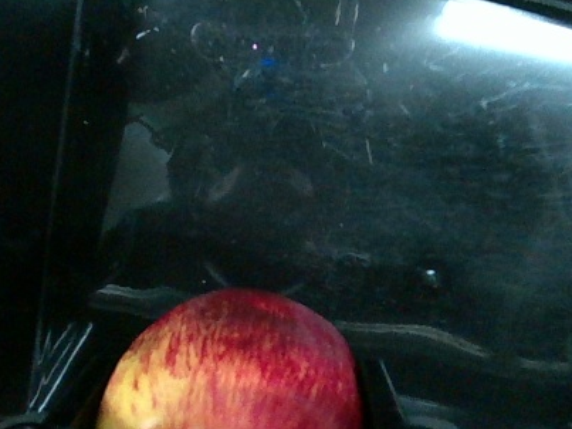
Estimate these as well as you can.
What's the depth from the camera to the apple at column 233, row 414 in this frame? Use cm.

The apple at column 233, row 414 lies at roughly 11.7 centimetres from the camera.

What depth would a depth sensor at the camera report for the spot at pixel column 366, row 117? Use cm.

The estimated depth of the spot at pixel column 366, row 117 from the camera is 19.8 centimetres.

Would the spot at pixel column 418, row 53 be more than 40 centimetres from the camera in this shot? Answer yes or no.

No.

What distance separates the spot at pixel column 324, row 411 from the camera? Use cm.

From the viewpoint of this photo, the spot at pixel column 324, row 411 is 12.2 centimetres away.

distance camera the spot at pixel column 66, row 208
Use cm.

The spot at pixel column 66, row 208 lies at roughly 20.9 centimetres from the camera.

